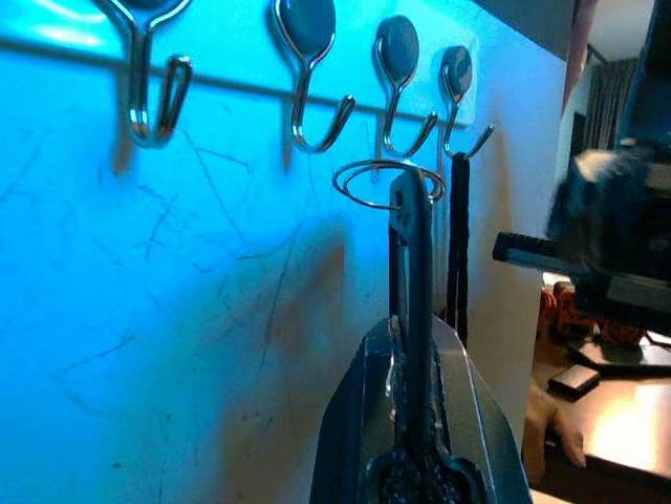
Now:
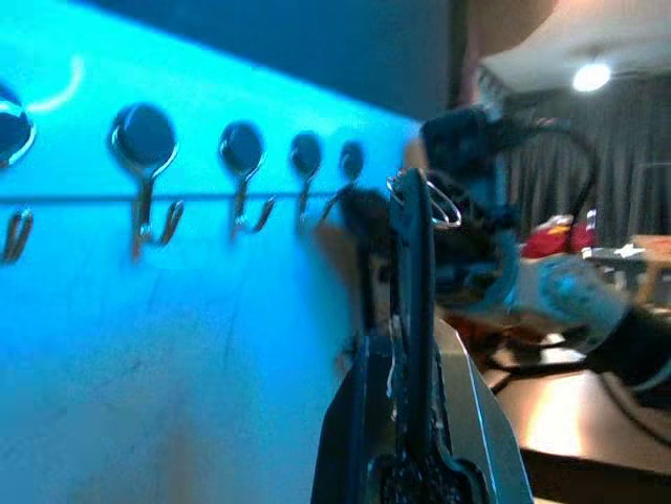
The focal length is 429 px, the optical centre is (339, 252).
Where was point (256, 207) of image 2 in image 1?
[323, 123]
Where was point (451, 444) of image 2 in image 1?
on the gripper
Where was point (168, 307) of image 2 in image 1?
[188, 256]
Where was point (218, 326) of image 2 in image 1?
[263, 290]
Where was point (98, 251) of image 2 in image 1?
[69, 154]
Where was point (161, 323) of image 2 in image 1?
[177, 281]
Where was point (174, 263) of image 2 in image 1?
[199, 189]
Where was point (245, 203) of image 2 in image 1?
[309, 114]
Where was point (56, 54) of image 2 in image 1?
out of view
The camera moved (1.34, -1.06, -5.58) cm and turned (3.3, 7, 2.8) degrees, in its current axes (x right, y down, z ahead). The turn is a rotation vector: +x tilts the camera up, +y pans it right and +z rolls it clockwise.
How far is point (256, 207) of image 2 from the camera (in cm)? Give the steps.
Same point in image 1: (323, 123)
Lens distortion: small
Corrected for the turn = (323, 123) rotated by (-3.3, -7, -2.8) degrees = (265, 150)
Parallax in y = 150 - 207 = -57 px
Pixels from centre = 150 - 252 = -102 px
Depth = (focal length * move down - pixels from centre * move ahead) / parallax = (429 * (-1.06) - (-102) * (-5.58)) / (-57) = (-454.74 - 569.16) / (-57) = -1023.9 / (-57) = 18.0 cm
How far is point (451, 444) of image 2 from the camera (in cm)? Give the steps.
Same point in image 1: it moves with the camera, so can't triangulate
Depth: about 6.8 cm
